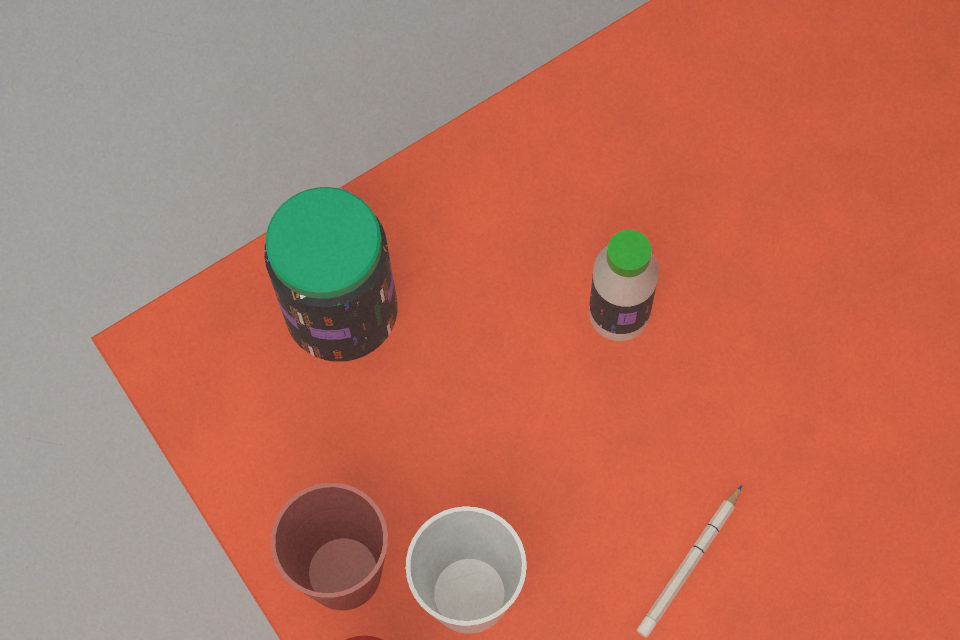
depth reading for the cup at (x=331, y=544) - 1.22 metres
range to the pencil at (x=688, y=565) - 1.20 metres
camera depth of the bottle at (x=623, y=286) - 1.19 metres
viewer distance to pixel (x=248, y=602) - 1.82 metres
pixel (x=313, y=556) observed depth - 1.21 metres
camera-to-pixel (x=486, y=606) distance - 1.20 metres
